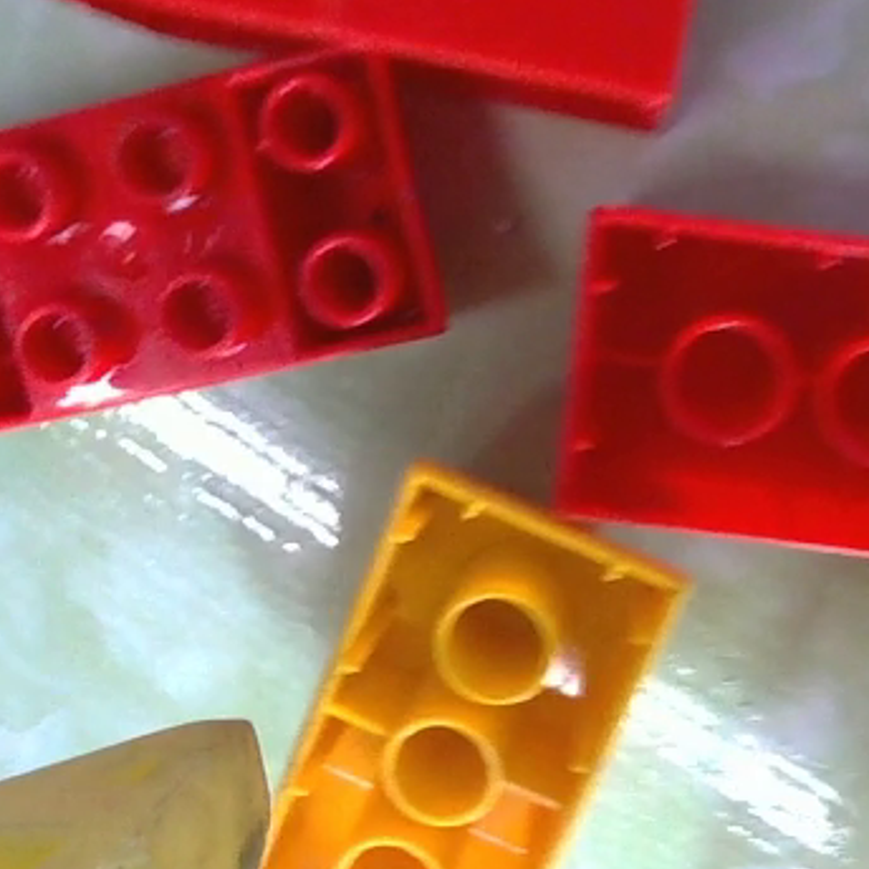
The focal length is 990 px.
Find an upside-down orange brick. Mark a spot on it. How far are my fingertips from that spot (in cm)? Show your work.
Where the fingertips would meet: pixel (601, 758), depth ≈ 9.3 cm
Upside-down orange brick: pixel (453, 754), depth ≈ 11.3 cm
Ahead = object depth - fingertip depth = 11.3 - 9.3 = 2.0 cm
Right of the fingertips ≈ -1.7 cm
Down from the fingertips ≈ 0.7 cm
Distance = √(ahead² + right² + down²) = √(2.0² + (-1.7)² + 0.7²) = 2.7 cm
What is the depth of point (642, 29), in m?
0.085
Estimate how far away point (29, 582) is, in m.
0.132
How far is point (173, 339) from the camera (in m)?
0.102
